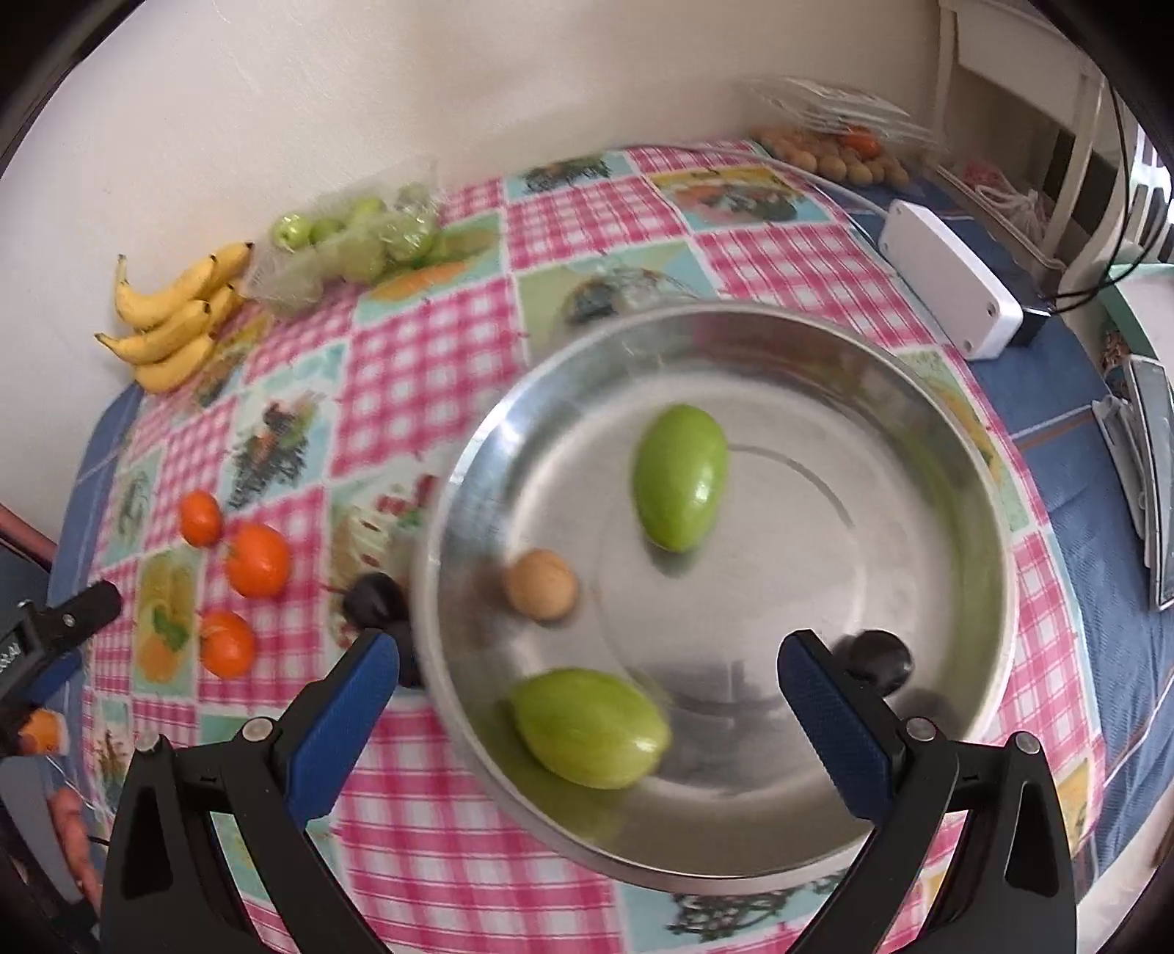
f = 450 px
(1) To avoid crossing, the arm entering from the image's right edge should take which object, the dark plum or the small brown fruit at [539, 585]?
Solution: The dark plum
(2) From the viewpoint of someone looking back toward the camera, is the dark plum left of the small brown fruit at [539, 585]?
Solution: Yes
